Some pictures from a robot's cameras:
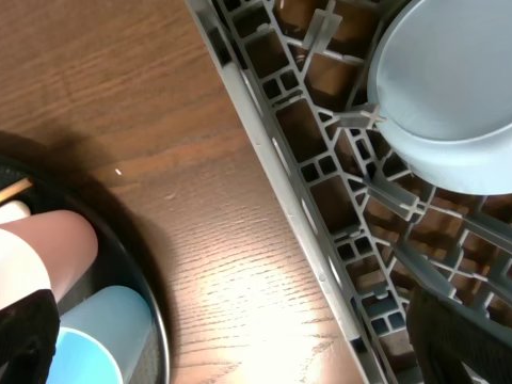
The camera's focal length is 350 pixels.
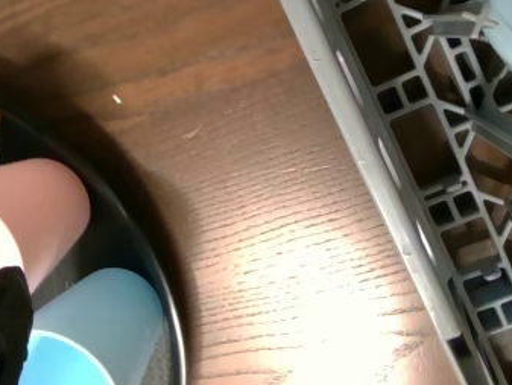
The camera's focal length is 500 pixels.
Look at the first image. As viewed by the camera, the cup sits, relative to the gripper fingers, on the left.
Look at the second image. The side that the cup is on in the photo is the left.
